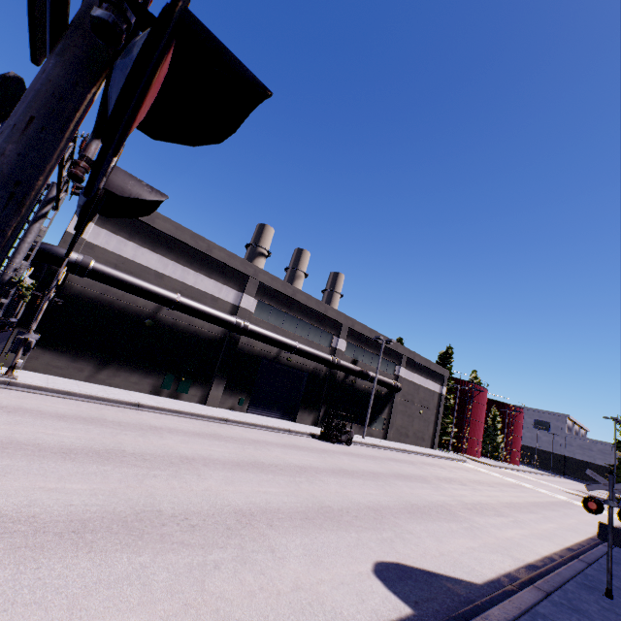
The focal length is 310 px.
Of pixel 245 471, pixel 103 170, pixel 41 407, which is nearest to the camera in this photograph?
pixel 103 170

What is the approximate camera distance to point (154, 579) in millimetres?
4305

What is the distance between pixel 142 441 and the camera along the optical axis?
34.3 ft

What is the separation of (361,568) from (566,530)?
15673 millimetres

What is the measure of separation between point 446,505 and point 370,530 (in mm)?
7299

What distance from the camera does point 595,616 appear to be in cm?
629

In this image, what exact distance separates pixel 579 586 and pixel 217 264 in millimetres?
22485

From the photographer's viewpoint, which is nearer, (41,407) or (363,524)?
(363,524)

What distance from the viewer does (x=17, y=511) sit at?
494 centimetres

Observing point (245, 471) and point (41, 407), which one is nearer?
point (245, 471)

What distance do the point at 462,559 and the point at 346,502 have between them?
342cm

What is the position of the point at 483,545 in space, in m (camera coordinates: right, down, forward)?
(5.32, 7.23, 9.54)

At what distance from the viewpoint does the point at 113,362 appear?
59.9 ft

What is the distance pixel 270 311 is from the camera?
83.9 feet

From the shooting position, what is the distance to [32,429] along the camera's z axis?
28.6ft

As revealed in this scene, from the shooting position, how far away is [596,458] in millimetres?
78688

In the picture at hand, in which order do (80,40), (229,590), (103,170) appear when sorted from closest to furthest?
(103,170), (80,40), (229,590)

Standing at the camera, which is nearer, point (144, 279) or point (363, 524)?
point (363, 524)

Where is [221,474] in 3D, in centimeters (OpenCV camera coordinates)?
(-266, 493, 931)

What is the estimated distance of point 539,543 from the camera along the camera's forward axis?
11469 mm

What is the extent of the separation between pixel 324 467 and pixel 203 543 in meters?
9.57

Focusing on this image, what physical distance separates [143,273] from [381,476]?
59.3 ft

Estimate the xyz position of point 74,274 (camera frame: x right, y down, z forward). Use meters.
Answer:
(-12.39, -1.91, 16.28)
